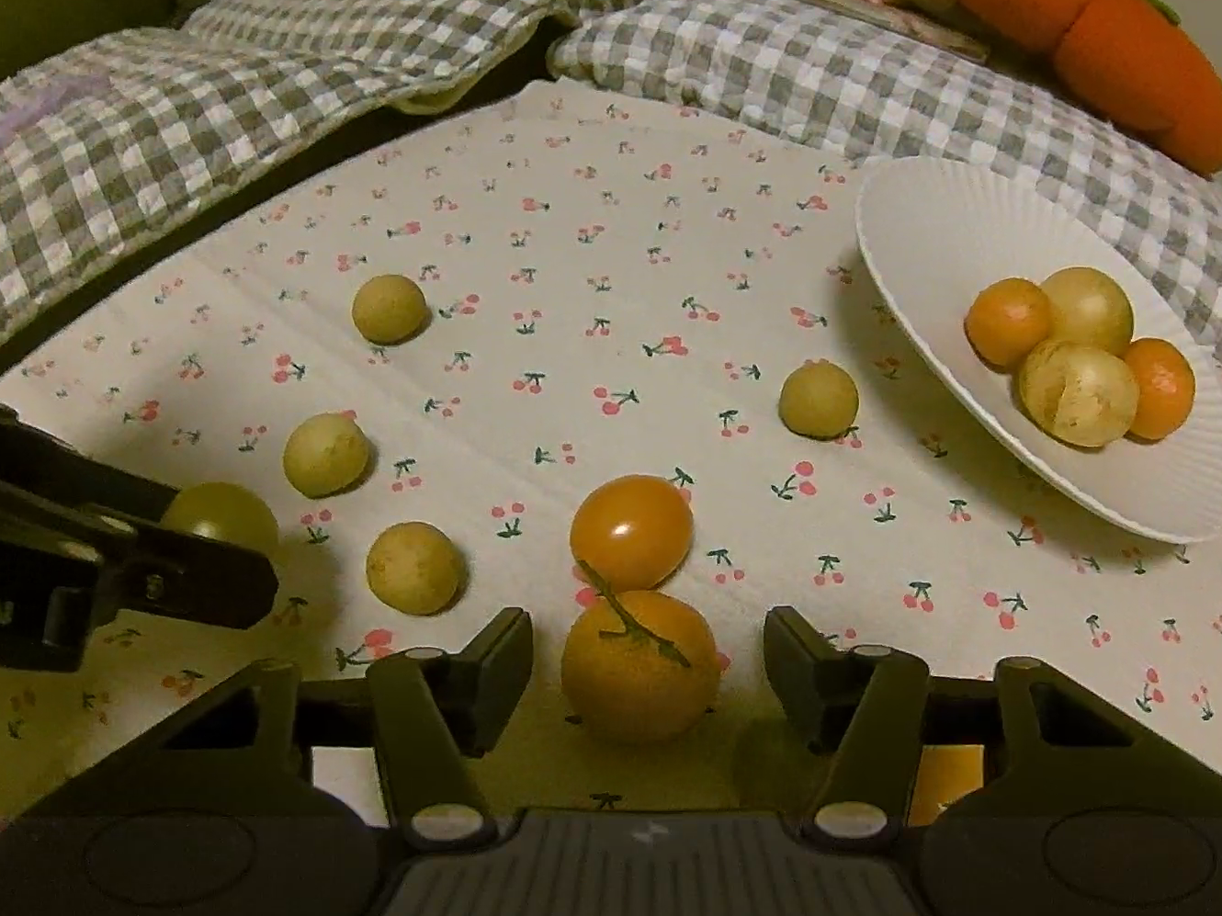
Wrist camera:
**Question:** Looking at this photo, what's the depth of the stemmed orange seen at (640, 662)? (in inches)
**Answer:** Somewhere near 5.9 in.

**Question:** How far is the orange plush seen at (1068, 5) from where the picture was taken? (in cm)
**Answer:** I'd estimate 34.0 cm.

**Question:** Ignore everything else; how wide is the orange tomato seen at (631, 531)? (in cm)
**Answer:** I'd put it at 3.2 cm.

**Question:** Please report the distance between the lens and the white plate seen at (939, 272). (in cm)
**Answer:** Approximately 27.2 cm.

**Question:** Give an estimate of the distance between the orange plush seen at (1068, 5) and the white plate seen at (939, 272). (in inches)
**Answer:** That's roughly 12.3 in.

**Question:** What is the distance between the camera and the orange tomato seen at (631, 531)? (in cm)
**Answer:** Roughly 18.1 cm.

